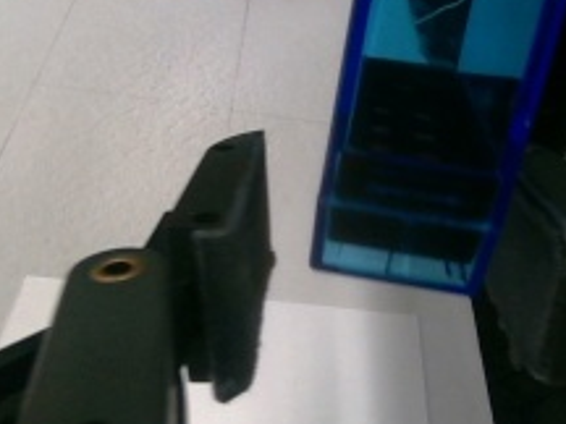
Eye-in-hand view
Of the two, the surface at [491, 145] and the surface at [116, 51], the one nearest the camera is the surface at [491, 145].
The 3D distance between the surface at [310, 291] and the surface at [124, 74] comes to fifteen centimetres.
In the depth comparison of the surface at [415, 163] and the surface at [124, 74], the closer one is the surface at [415, 163].
